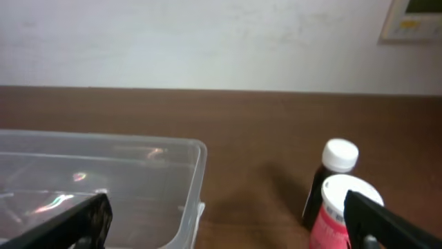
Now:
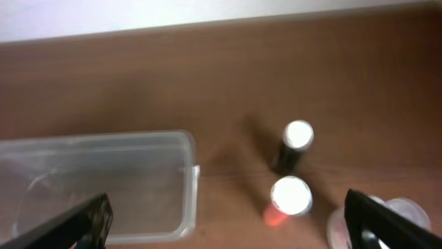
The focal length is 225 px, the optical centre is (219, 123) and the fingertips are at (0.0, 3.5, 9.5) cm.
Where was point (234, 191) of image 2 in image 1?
[250, 245]
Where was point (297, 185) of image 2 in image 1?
[360, 184]
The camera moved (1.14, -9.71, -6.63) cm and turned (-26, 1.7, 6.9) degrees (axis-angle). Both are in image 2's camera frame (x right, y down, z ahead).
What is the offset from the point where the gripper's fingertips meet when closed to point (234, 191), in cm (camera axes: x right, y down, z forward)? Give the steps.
Match in image 1: (250, 245)
Lens distortion: small
Without the rotation = (250, 245) rotated by (26, -1.7, -6.9) degrees = (247, 129)
Shift in y = 129 - 191 = -62 px
Pixels from centre = 129 - 123 = 6 px
Depth = (focal length × move down - pixels from centre × move ahead) / shift = (225 × (-9.71) - 6 × (-6.63)) / (-62) = (-2184.75 - (-39.78)) / (-62) = -2144.97 / (-62) = 34.6 cm
Right of the camera = (x - centre x) × depth / focal length = (234 - 219) × 34.6 / 225 = 2.3 cm
Down from the camera = (y - centre y) × depth / focal length = (191 - 123) × 34.6 / 225 = 10.5 cm
Offset = (right, down, depth) - fingertips = (2.3, 10.5, 34.6) - (0.0, 3.5, 9.5) = (2.3, 7.0, 25.1) cm
Between the fingers? no
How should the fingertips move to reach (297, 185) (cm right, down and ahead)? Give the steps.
Match in image 1: (360, 184)
Lens distortion: small
Without the rotation = (360, 184) rotated by (26, -1.7, -6.9) degrees = (351, 63)
Shift in y = 63 - 185 = -122 px
Pixels from centre = 63 - 123 = -60 px
Depth = (focal length × move down - pixels from centre × move ahead) / shift = (225 × (-9.71) - (-60) × (-6.63)) / (-122) = (-2184.75 - 397.8) / (-122) = -2582.55 / (-122) = 21.2 cm
Right of the camera = (x - centre x) × depth / focal length = (297 - 219) × 21.2 / 225 = 7.3 cm
Down from the camera = (y - centre y) × depth / focal length = (185 - 123) × 21.2 / 225 = 5.8 cm
Offset = (right, down, depth) - fingertips = (7.3, 5.8, 21.2) - (0.0, 3.5, 9.5) = (7.3, 2.3, 11.7) cm
Between the fingers? no
